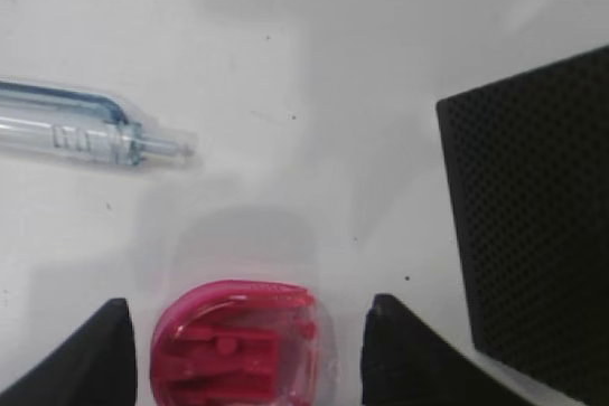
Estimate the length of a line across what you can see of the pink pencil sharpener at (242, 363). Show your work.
Actual span ≈ 4.3 cm
Opposite edges: (150, 359), (320, 367)
Span in the image = √((320 - 150)² + (367 - 359)²) = 170 px
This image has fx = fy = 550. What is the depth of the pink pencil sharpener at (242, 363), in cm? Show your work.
Distance from the camera = focal length · actual span / span in the image = 550 · 4.3 / 170 = 13.9 cm
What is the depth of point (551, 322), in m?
0.121
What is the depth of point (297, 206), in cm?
14.6
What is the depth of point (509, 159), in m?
0.125
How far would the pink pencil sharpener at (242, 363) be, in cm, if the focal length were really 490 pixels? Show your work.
Distance from the camera = focal length · actual span / span in the image = 490 · 4.3 / 170 = 12.4 cm
